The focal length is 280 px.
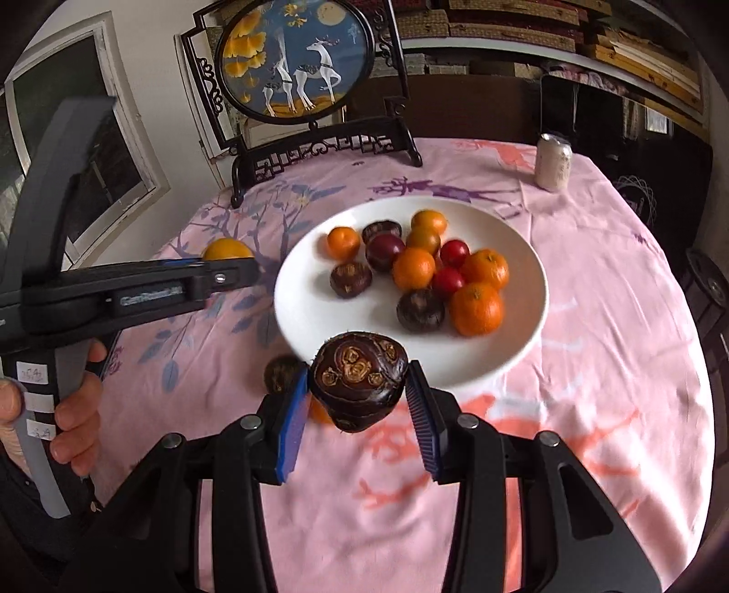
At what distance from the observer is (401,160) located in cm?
51.3

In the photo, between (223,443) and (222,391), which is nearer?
(223,443)

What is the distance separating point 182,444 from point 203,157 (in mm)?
1600

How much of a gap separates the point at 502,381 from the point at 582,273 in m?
0.17

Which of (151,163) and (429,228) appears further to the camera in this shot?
(151,163)

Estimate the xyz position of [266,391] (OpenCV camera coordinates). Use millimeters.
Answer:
(-83, 82, 226)

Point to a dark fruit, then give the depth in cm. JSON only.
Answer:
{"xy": [358, 380], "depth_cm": 10.2}

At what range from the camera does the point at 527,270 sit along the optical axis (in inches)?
9.14

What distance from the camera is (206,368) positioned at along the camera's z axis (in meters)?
0.25

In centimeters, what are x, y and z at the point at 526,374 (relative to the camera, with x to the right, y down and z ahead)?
(13.4, 6.2, 19.1)

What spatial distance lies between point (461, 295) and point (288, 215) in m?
0.32

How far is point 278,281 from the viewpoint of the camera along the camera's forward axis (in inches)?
10.35

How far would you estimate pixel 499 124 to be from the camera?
2.851ft

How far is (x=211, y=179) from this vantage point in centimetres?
129.2

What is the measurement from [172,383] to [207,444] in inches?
9.39

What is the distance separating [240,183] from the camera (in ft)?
1.70

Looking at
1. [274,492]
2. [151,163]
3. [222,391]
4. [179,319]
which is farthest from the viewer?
[151,163]

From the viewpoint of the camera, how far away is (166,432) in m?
0.20
